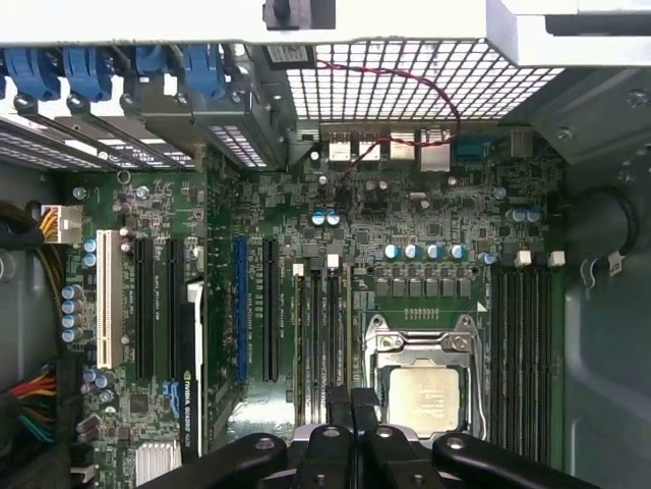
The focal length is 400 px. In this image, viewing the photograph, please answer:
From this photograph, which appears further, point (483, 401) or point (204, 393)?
point (483, 401)

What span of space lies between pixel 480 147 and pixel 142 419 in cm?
27.7

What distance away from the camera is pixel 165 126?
0.162 meters

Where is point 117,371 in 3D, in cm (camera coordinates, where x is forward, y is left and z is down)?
(26.0, 13.4, 7.9)

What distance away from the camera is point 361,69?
149 mm

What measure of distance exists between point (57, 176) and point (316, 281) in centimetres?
18.1

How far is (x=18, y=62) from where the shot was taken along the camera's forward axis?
13.5 centimetres

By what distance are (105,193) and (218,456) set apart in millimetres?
217

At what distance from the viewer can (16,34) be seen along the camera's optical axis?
10.8cm

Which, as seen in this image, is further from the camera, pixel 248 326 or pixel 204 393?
pixel 248 326

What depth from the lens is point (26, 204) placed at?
23.6 centimetres

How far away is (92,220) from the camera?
26.0 cm

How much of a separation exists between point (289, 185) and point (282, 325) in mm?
89

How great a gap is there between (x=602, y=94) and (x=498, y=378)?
0.171m

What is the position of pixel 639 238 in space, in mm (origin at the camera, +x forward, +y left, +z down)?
(197, -156, -6)

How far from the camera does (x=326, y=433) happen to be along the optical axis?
115 mm

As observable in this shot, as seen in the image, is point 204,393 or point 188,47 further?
point 204,393

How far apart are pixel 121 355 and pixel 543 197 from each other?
0.945 feet

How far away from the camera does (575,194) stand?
0.243 metres

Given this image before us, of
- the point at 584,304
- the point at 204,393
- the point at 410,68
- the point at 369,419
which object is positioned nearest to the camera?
the point at 369,419

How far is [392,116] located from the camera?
0.216 meters

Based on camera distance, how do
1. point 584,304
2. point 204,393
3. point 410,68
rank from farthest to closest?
point 584,304 > point 204,393 > point 410,68

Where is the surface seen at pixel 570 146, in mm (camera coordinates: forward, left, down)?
(195, -121, -51)
